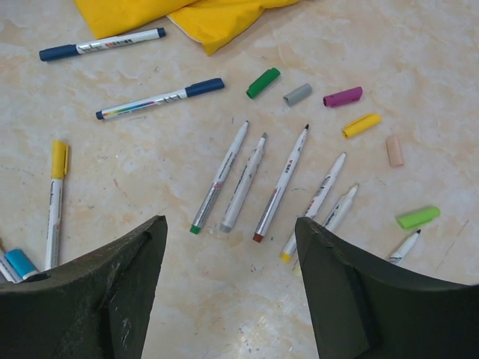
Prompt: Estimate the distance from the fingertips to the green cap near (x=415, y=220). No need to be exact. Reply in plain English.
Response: The gap is 9 inches.

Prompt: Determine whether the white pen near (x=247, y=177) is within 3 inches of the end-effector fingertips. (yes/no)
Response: No

